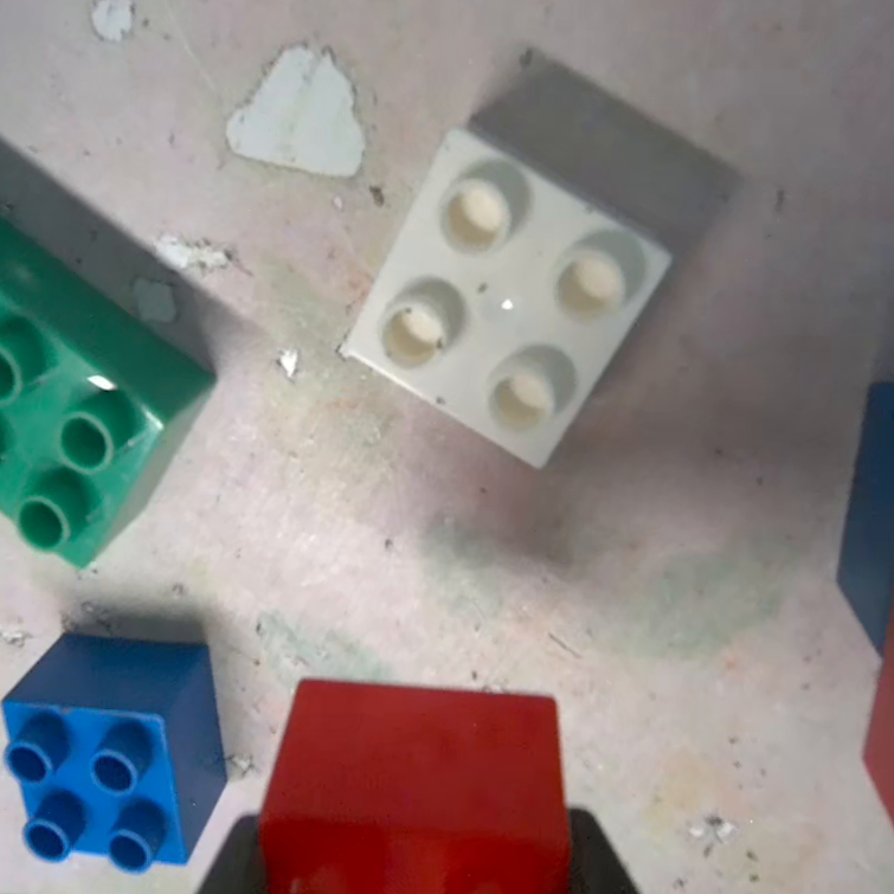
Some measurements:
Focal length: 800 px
- Would a 2 in slot accommodate the blue brick at pixel (111, 714) widthwise? True or false?
- True.
- What is the depth value of the blue brick at pixel (111, 714)?
- 6 in.
